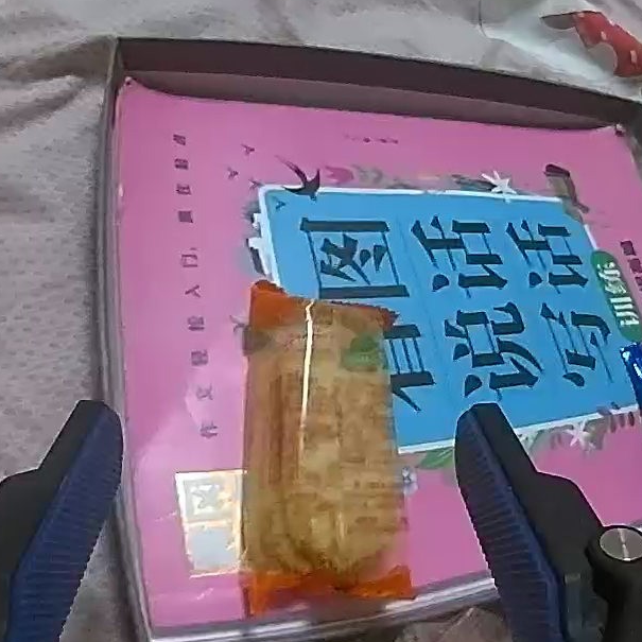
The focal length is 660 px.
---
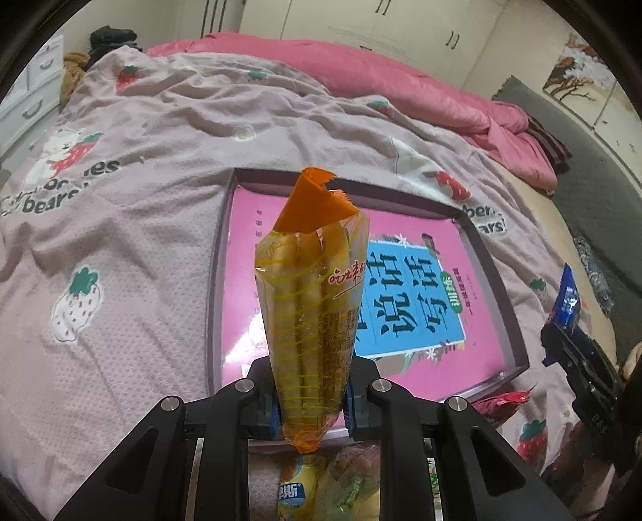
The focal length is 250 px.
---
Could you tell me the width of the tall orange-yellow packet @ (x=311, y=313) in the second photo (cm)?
I'd say 3 cm.
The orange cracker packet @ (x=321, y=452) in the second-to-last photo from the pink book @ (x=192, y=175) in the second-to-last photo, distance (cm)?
They're about 13 cm apart.
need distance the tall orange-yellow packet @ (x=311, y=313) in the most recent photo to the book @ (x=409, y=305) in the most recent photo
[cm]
I get 18 cm.
